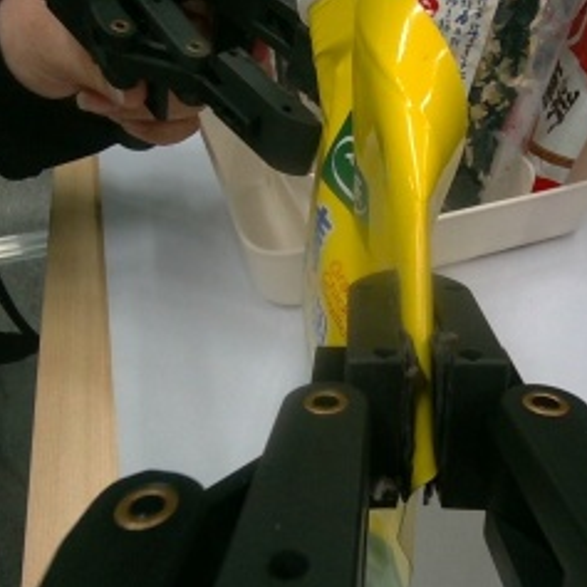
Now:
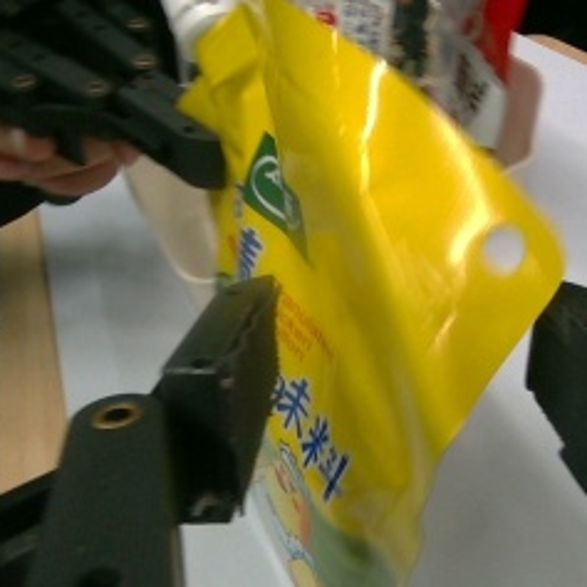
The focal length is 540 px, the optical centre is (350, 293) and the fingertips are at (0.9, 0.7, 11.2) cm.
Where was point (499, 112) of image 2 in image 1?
out of view
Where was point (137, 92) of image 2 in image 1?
[237, 60]
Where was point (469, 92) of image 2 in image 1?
[556, 98]
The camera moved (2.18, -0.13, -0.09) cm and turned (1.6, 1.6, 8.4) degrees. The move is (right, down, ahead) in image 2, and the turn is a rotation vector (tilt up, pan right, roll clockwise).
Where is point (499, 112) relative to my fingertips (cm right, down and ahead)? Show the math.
Match in image 1: out of view, so can't triangulate
Depth ≈ 27.0 cm
Right of the camera = (x − centre x) × depth ÷ focal length = (499 − 350) × 27.0 ÷ 540 = 7.5 cm
Down from the camera = (y − centre y) × depth ÷ focal length = (112 − 293) × 27.0 ÷ 540 = -9.1 cm
Offset = (right, down, depth) − fingertips = (7.5, -9.1, 27.0) − (0.9, 0.7, 11.2) = (6.6, -9.8, 15.8) cm
Is that point where the fingertips would close? no
